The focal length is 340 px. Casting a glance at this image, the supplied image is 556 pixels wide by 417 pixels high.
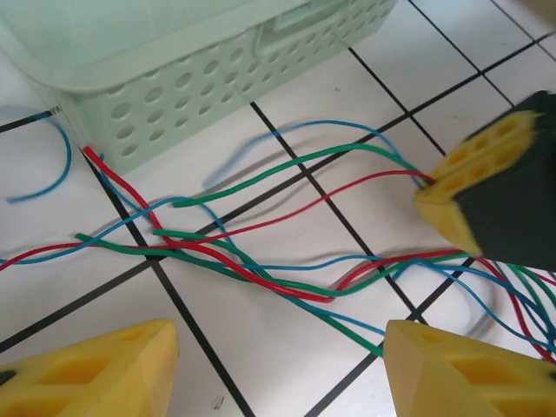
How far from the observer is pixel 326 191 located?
0.20 m

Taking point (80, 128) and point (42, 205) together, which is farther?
point (42, 205)

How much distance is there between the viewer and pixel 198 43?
118 mm

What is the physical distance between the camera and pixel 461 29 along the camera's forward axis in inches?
12.10

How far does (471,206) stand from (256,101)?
139 mm

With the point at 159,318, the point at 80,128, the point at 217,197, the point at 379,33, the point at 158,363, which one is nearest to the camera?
the point at 158,363

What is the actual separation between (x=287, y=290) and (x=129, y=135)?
102mm

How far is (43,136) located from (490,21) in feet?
1.26

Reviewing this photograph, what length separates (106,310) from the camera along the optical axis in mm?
152

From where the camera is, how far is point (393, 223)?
20.6cm

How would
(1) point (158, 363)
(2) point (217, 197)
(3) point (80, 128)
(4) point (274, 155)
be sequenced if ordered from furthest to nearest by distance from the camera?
(4) point (274, 155) > (2) point (217, 197) > (3) point (80, 128) > (1) point (158, 363)

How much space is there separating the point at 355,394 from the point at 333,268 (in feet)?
0.20

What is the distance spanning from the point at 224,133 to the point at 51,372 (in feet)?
0.52

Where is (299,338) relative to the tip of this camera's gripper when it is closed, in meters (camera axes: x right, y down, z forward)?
(0.010, 0.028, 0.073)

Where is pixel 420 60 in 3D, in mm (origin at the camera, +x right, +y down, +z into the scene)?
(117, -121, 276)

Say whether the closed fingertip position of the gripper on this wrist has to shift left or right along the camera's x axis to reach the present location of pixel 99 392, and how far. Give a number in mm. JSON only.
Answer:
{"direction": "left", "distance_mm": 32}

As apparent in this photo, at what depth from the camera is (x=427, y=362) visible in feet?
0.23

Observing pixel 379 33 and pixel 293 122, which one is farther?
pixel 379 33

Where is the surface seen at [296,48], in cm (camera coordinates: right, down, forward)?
(1.2, -9.3, 19.5)

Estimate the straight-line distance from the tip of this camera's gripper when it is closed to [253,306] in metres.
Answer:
0.08

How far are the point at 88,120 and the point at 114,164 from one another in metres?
0.04

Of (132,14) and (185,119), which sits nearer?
(185,119)

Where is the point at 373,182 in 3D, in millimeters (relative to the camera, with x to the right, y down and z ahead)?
(61, -17, 215)

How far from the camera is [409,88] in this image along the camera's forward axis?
25.9 cm

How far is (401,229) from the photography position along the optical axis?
206 mm

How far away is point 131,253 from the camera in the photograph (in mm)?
163

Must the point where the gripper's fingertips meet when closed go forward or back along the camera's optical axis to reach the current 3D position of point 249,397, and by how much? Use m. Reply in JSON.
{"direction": "forward", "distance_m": 0.058}
